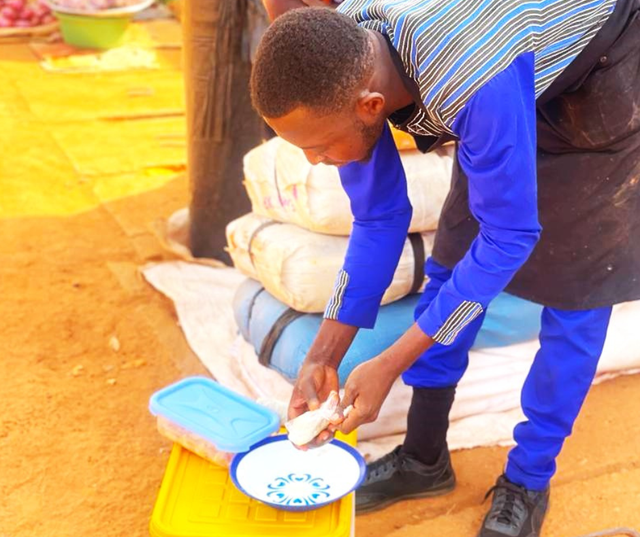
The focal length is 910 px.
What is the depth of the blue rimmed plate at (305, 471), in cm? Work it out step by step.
Edges: (229, 467), (364, 479)
Real size: about 30.7 cm
Size in the image = sqrt((364 - 229)^2 + (479 - 467)^2) = 136 px
Distance from the camera = focal length * real size / size in the image = 910 * 30.7 / 136 = 205.4 cm
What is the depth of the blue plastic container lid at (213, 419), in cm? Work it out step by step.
Edges: (162, 388), (264, 438)
Real size: about 27.5 cm
Size in the image = sqrt((264 - 162)^2 + (438 - 388)^2) = 114 px
Distance from the camera = focal length * real size / size in the image = 910 * 27.5 / 114 = 219.5 cm
